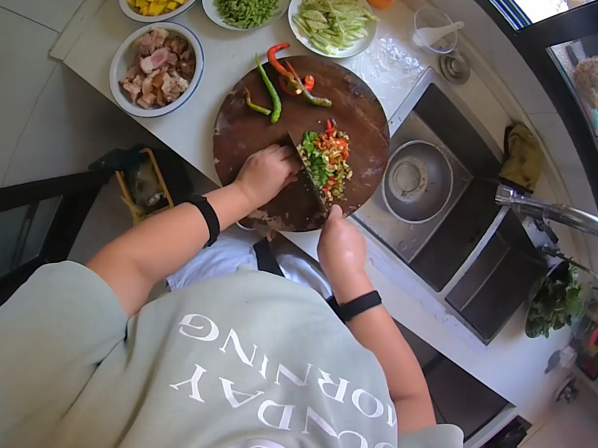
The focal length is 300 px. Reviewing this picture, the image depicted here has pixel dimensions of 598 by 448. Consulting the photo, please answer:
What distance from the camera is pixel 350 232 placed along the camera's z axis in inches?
18.74

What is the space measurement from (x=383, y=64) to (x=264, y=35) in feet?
0.83

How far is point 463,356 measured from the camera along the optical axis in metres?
0.76

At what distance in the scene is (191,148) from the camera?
0.55 m

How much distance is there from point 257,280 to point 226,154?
0.29 metres

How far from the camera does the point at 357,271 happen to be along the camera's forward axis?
0.46m

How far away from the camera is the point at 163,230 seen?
0.36 meters

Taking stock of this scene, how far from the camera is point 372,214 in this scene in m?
0.85

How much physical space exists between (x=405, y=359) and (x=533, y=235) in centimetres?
64.9

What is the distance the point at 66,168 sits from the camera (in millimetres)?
715

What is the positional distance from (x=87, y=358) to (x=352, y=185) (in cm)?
51.0

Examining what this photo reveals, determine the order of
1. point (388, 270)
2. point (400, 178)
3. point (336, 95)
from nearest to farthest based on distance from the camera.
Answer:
point (336, 95) < point (388, 270) < point (400, 178)

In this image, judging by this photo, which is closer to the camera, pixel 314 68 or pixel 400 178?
pixel 314 68

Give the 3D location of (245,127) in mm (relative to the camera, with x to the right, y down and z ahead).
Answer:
(-97, -176, 523)

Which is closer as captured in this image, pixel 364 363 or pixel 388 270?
pixel 364 363

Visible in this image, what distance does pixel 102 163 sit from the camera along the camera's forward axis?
767 millimetres

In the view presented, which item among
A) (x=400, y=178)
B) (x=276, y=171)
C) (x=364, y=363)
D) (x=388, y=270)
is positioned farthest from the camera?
(x=400, y=178)

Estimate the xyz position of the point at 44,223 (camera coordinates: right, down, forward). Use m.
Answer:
(-1.251, 0.021, 1.088)

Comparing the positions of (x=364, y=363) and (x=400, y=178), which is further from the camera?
(x=400, y=178)

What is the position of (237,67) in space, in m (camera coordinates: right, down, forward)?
(-0.115, -0.308, 0.523)

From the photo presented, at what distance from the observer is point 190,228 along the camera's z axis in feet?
1.30

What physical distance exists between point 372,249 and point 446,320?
1.103 feet

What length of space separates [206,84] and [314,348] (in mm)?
519
